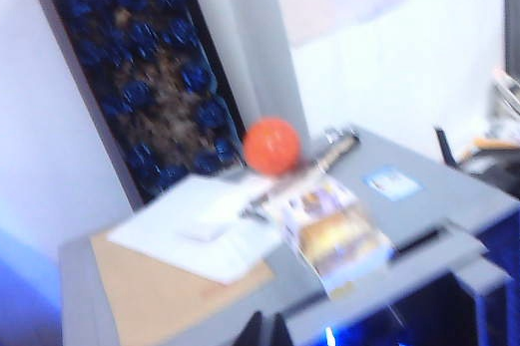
Horizontal alignment with the brown envelope seen at x=158, y=299 requires moving which way, left or right? Reply in plain English.
Easy: left.

distance from camera to the brown envelope seen at x=158, y=299? No need to be exact. Reply in plain English.
About 437 mm from the camera.

